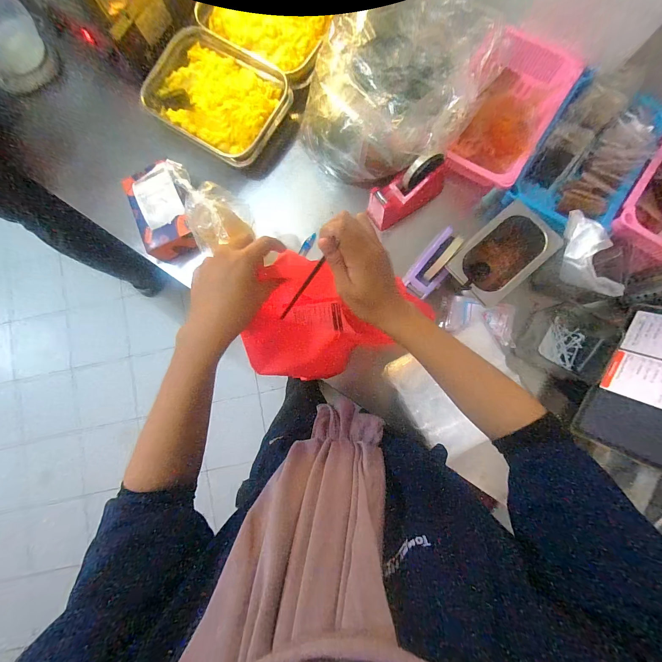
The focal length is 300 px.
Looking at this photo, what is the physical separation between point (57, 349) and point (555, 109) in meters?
2.168

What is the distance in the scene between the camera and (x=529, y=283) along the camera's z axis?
1.770 ft

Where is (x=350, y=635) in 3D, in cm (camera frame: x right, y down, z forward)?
(0.9, 14.7, 14.2)

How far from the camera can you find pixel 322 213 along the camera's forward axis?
26.61 inches

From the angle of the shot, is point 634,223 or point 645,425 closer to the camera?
point 645,425

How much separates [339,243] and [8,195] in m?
0.988

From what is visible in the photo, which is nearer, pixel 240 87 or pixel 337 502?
pixel 337 502

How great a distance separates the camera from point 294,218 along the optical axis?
2.275 feet

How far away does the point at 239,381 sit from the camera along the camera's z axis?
1.300m

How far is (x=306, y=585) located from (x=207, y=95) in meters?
0.773

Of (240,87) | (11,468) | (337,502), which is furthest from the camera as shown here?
(11,468)

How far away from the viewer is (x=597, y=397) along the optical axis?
1.621 feet

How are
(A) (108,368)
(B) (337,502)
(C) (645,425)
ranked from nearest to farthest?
1. (B) (337,502)
2. (C) (645,425)
3. (A) (108,368)

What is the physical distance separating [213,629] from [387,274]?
29.7 centimetres

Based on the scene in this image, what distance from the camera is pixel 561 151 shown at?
22.09 inches

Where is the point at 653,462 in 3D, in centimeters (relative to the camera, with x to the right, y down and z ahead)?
(47.1, 19.1, 43.1)

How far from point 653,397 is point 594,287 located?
0.185 meters

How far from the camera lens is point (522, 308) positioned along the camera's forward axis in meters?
0.549

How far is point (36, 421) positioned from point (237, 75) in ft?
5.683

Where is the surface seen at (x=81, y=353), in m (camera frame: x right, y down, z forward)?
(-1.253, 0.114, 1.486)

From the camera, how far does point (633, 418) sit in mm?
457

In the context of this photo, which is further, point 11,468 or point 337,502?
point 11,468

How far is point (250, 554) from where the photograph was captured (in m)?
0.192
